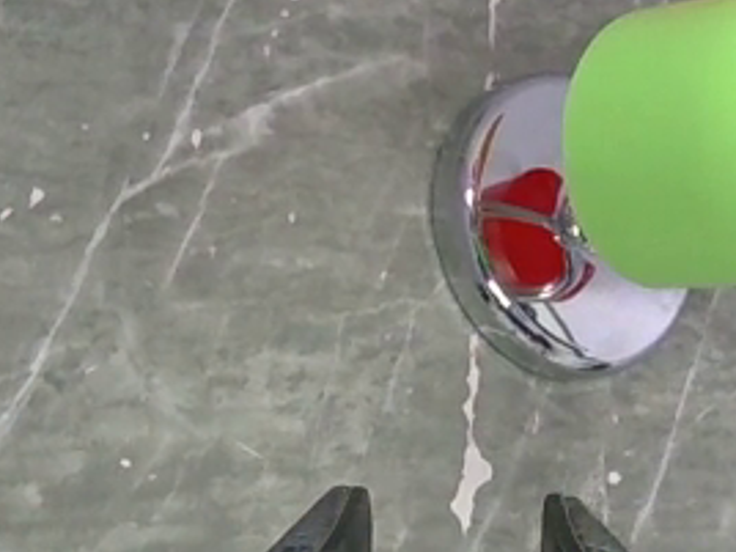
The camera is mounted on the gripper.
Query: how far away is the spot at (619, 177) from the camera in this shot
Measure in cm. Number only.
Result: 27.7
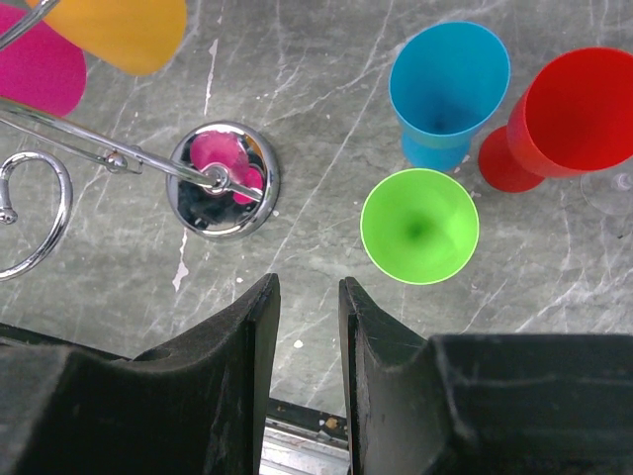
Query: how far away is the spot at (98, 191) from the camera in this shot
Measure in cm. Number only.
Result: 52.6
